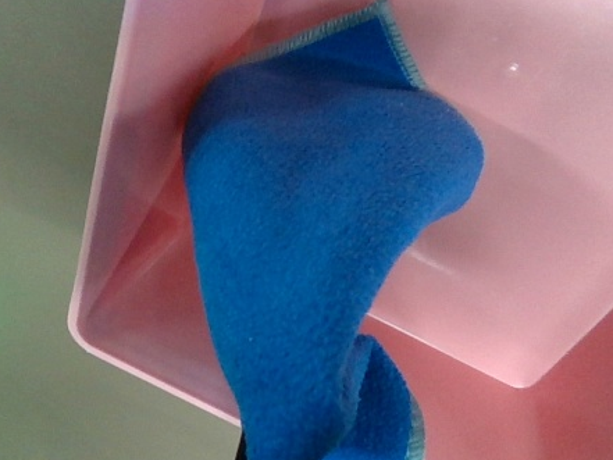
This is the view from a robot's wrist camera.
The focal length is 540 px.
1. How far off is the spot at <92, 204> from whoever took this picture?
0.196 m
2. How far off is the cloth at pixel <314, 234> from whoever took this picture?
0.155 m
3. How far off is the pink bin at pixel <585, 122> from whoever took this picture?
0.232 m
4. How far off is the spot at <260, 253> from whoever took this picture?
0.153 m
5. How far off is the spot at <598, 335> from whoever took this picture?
0.272 m
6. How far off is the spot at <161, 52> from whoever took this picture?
0.182 m
